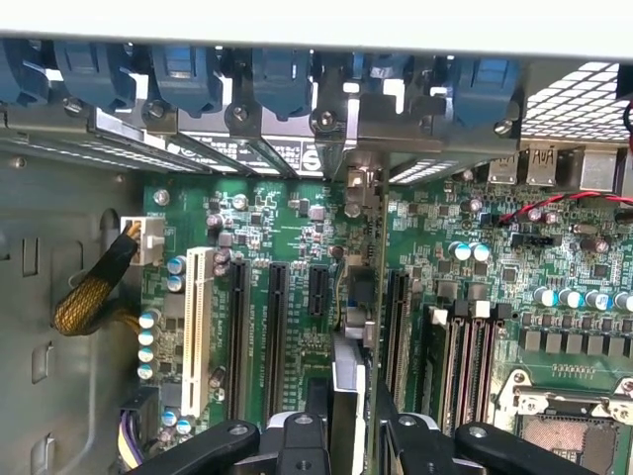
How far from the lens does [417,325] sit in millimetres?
205

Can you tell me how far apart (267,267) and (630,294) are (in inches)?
7.31

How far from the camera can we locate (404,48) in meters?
0.049

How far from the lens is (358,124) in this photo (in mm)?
91

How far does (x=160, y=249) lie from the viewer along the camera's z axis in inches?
7.95

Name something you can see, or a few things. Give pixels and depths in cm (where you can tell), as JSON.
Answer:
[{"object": "gpu", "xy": [358, 298]}, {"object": "yellow braided cable", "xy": [94, 291]}, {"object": "green motherboard", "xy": [288, 219], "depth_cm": 20.3}]

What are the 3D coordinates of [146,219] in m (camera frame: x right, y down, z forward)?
(-0.081, -0.011, 0.186)

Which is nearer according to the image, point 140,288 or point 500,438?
point 500,438

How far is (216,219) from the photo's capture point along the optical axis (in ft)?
0.657

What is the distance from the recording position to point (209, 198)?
0.670ft

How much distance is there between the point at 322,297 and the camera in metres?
0.199

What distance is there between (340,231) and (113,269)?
0.350 feet

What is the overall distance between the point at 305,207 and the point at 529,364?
0.144 m

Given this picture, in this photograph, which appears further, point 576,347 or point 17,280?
point 576,347

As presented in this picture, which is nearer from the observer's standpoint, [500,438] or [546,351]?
[500,438]

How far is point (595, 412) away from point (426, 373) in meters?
0.092

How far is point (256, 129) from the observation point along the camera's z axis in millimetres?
94

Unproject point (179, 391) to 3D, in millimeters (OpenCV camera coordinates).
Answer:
(-73, 80, 207)
